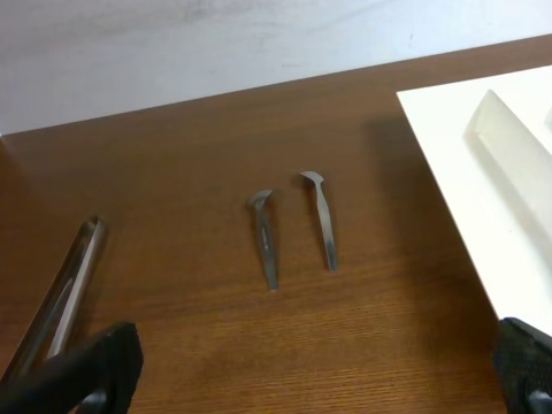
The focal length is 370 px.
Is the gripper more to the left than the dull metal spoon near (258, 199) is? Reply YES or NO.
NO.
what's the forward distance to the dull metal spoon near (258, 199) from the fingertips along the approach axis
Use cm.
27.0
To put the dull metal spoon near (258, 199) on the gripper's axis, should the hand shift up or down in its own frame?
down
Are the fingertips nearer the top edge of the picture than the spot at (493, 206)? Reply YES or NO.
NO.
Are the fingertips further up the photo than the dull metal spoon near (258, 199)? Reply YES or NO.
NO.
